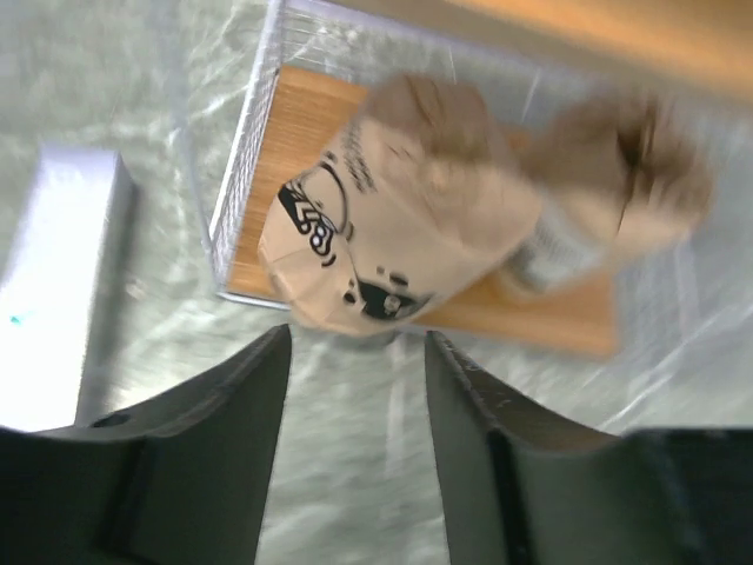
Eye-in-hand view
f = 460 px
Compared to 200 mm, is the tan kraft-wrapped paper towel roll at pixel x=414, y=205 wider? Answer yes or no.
no
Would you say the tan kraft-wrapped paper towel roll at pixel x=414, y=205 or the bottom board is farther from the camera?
bottom board
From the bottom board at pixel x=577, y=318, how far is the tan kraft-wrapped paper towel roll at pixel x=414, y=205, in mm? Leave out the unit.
214
